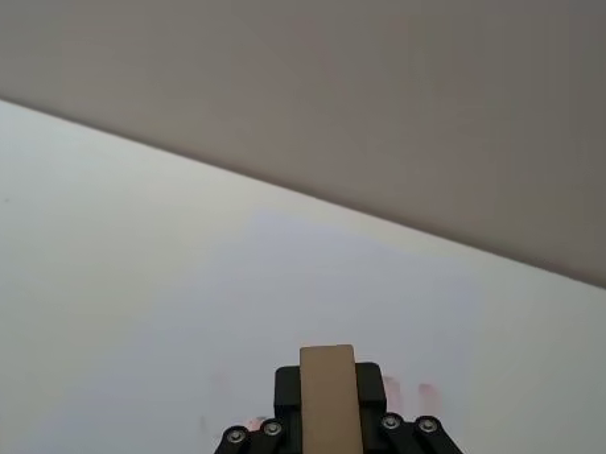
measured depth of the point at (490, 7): 33 cm.
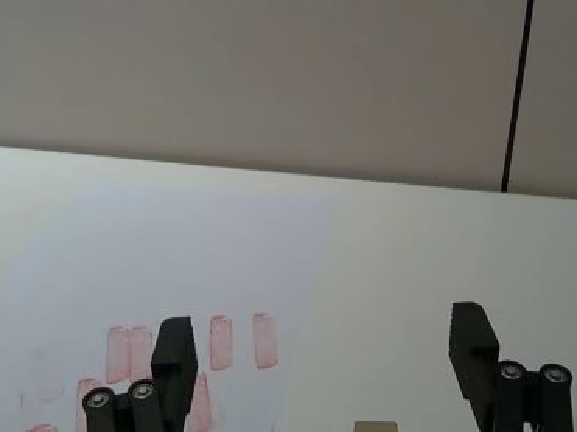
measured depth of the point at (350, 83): 43 cm.
